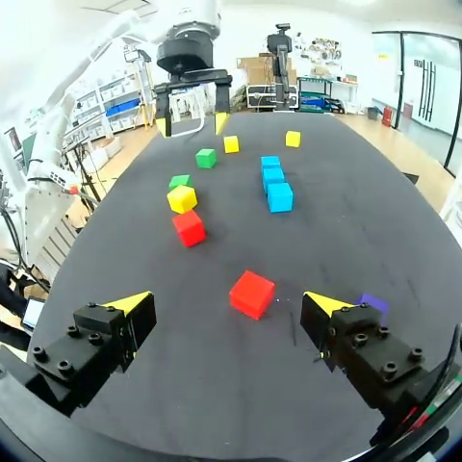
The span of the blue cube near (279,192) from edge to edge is 3.5 cm.
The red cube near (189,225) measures 3.1 cm across.
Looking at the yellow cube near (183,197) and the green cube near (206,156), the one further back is the green cube.
